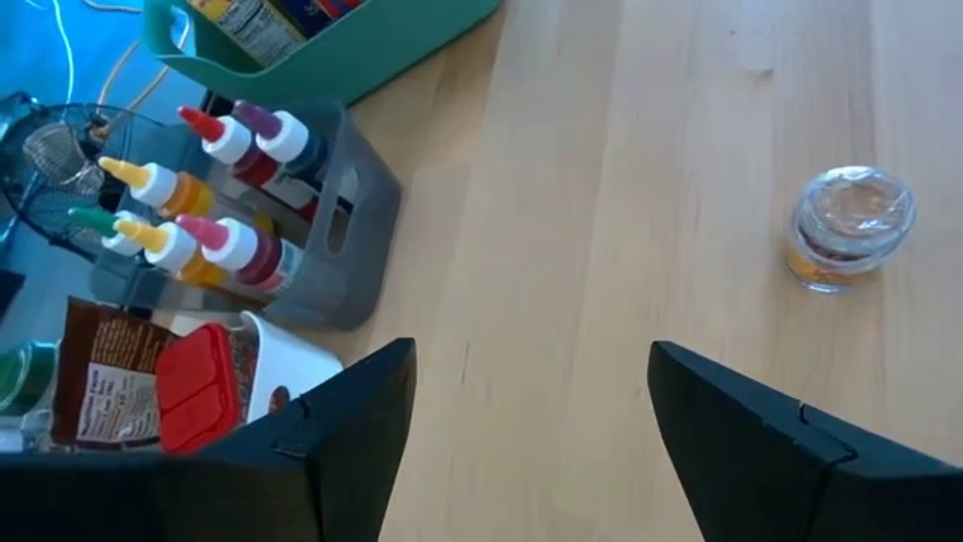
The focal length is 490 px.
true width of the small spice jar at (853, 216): 6.0 cm
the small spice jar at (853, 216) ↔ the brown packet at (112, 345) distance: 37.4 cm
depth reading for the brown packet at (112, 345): 27.3 cm
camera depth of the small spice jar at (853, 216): 19.4 cm
